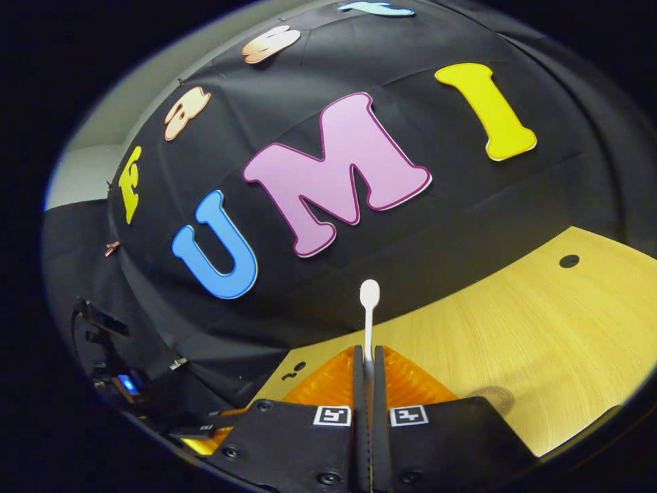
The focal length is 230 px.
From the surface at (x=356, y=177), how far is the surface at (x=263, y=142)?
[A] 419 millimeters
[B] 1254 millimeters
[C] 725 millimeters
[D] 242 millimeters
D
From the camera's point of view, is the surface at (x=211, y=216) or the surface at (x=410, y=131) farther away?
[A] the surface at (x=211, y=216)
[B] the surface at (x=410, y=131)
A
Which one's further back, the surface at (x=263, y=142) or the surface at (x=521, y=368)?
[A] the surface at (x=263, y=142)
[B] the surface at (x=521, y=368)
A
Less than 260 millimeters from the camera: is that where the surface at (x=191, y=154) is?
[A] Yes
[B] No
B
